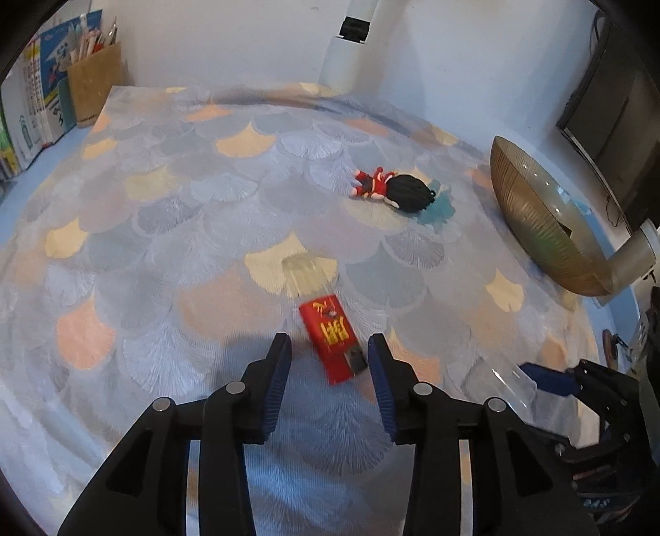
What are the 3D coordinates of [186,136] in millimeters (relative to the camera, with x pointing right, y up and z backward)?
(-143, 142, -202)

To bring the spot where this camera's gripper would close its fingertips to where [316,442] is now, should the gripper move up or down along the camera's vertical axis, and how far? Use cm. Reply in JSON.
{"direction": "down", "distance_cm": 4.5}

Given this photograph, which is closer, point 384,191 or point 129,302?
point 129,302

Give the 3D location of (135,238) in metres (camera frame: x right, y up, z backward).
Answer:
(-0.129, 0.025, -0.134)

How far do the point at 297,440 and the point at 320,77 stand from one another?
0.350 metres

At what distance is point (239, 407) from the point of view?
0.233 feet

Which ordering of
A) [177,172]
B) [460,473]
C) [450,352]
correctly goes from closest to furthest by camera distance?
[460,473], [450,352], [177,172]

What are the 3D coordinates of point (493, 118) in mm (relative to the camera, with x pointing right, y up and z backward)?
(300, 282, -318)

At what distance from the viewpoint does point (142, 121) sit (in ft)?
0.683

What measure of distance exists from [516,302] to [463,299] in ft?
0.244

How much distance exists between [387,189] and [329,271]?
9.2 centimetres

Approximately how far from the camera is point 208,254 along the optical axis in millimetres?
143

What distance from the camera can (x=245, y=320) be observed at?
0.128 m

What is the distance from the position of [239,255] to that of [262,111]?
18.4 centimetres

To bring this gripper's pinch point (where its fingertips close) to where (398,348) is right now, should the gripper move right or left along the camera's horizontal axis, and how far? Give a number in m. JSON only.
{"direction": "right", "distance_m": 0.042}

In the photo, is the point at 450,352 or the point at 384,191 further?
the point at 384,191

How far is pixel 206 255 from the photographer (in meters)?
0.142

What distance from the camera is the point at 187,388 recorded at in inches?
3.97

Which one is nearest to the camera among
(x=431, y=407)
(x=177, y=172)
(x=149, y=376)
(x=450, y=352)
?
(x=431, y=407)

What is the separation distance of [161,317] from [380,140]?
260 mm

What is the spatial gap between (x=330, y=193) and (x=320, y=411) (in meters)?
0.158

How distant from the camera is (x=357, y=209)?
19.5cm

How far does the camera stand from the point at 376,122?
10.40 inches

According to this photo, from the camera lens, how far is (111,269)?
11.9cm

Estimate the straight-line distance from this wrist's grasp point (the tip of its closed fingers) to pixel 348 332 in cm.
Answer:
1.3

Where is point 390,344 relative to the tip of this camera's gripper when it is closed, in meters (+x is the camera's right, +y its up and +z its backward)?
(0.037, -0.005, -0.010)
